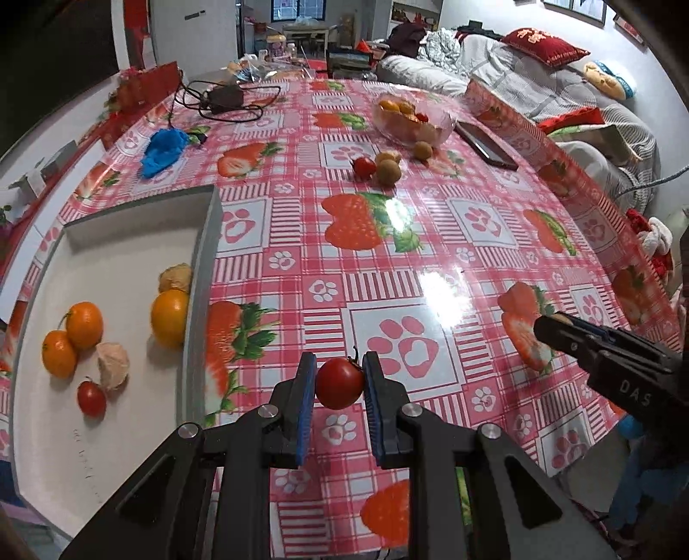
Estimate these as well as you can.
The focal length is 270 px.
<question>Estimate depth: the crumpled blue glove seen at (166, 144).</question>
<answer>0.279 metres</answer>
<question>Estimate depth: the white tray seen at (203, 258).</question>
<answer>0.160 metres</answer>
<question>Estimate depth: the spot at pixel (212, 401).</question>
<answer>0.139 metres</answer>
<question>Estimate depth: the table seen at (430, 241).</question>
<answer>0.220 metres</answer>
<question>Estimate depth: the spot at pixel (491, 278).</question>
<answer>0.203 metres</answer>
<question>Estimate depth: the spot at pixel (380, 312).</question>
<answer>0.180 metres</answer>
